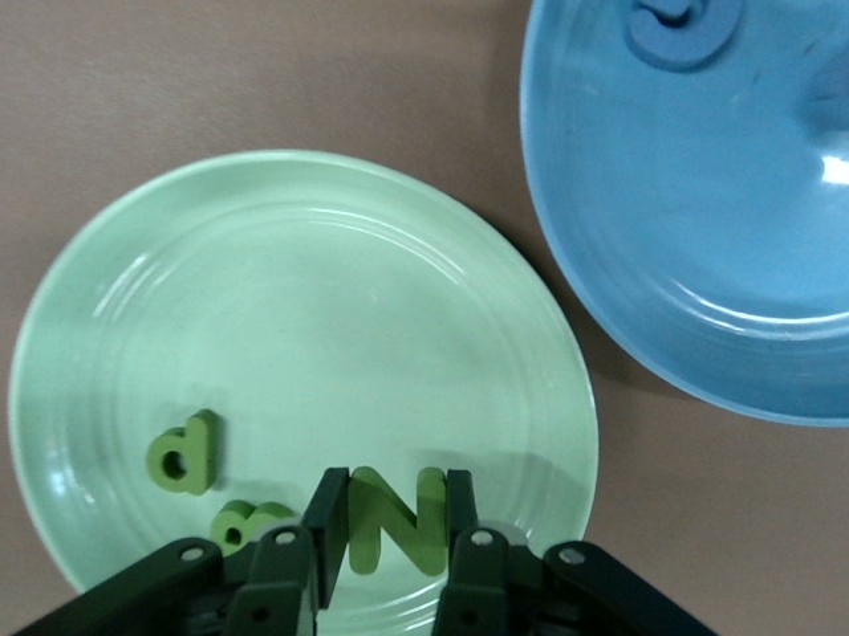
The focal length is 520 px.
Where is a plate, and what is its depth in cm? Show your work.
Position in the image: (311, 297)
Endpoints: (12, 383), (573, 337)
Apparent size = √((573 − 12)² + (383 − 337)²) = 563 px
Real size ≈ 18.5 cm
Distance from the camera = focal length × real size / apparent size = 520 × 18.5 / 563 = 17.1 cm
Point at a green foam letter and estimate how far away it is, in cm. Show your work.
Position in the image: (181, 456)
Endpoints: (149, 449), (215, 453)
Apparent size = √((215 − 149)² + (453 − 449)²) = 66 px
Real size ≈ 2.4 cm
Distance from the camera = focal length × real size / apparent size = 520 × 2.4 / 66 = 18.9 cm
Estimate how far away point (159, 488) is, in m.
0.200
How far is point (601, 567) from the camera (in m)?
0.105
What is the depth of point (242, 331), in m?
0.187
